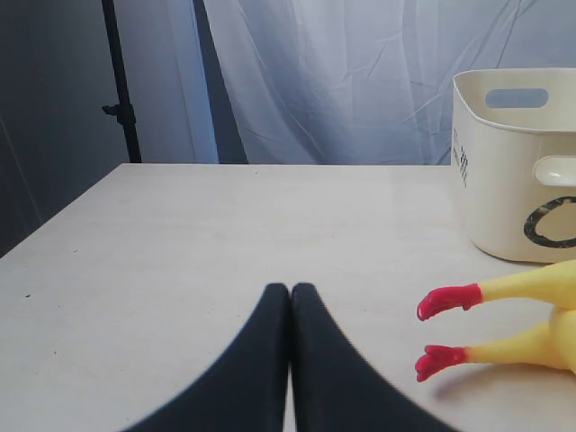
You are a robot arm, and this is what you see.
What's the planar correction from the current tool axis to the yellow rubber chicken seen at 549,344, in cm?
Move 18.3 cm right and 13.7 cm down.
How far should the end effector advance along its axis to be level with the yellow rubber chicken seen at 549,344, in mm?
158 mm ahead.
